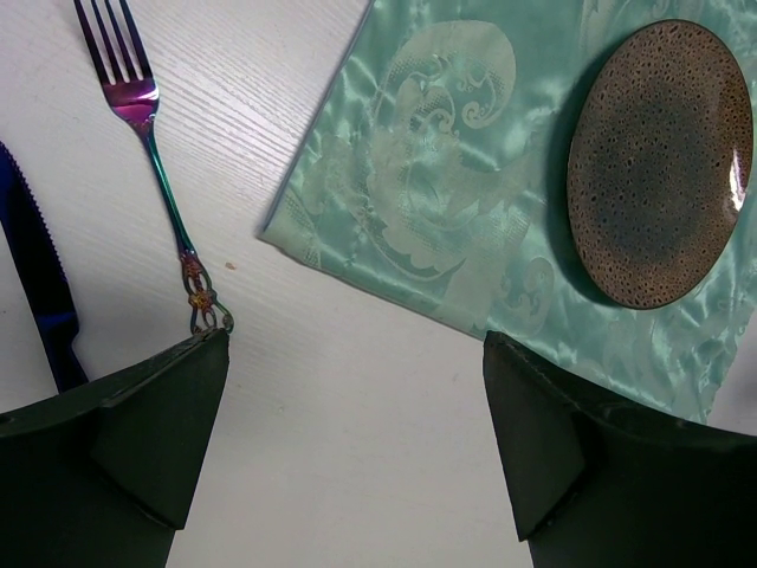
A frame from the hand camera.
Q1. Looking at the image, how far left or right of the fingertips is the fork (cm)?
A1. left: 12.2 cm

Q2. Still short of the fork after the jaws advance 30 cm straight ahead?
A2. no

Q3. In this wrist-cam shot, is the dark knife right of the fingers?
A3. no

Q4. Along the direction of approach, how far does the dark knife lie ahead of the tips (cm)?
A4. 8.3 cm

